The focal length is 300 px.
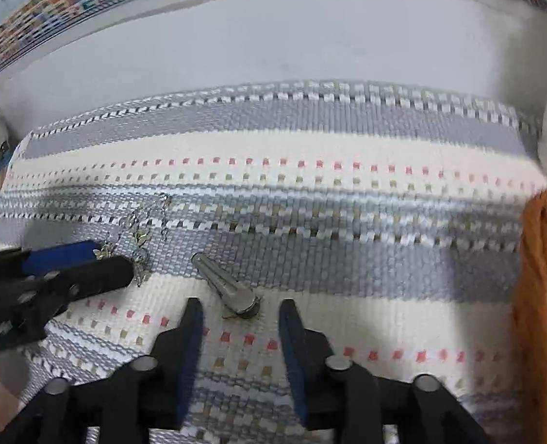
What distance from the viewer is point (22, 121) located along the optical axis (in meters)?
0.32

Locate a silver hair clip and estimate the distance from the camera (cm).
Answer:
(228, 284), 16.5 cm

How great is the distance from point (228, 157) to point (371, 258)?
0.412 ft

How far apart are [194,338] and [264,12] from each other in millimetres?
238

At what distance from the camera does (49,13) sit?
0.610 ft

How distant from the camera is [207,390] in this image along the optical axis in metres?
0.13

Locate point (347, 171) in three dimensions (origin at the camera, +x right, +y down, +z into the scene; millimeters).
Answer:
(51, -35, 199)

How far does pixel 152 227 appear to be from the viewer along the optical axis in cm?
19.8

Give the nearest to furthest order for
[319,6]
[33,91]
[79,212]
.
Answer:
1. [319,6]
2. [79,212]
3. [33,91]

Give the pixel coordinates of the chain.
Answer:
(145, 233)

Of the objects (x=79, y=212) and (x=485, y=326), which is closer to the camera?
(x=485, y=326)

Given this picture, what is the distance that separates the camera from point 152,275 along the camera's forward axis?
0.18 metres

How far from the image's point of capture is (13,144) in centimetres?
35.0

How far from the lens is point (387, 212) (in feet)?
0.58

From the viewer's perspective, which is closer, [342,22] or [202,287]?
[202,287]

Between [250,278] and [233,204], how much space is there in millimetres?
56

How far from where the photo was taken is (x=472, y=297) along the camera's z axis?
0.14 m

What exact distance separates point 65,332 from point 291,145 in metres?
0.21

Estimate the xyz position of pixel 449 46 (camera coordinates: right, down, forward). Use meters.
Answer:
(0.154, -0.149, 0.189)
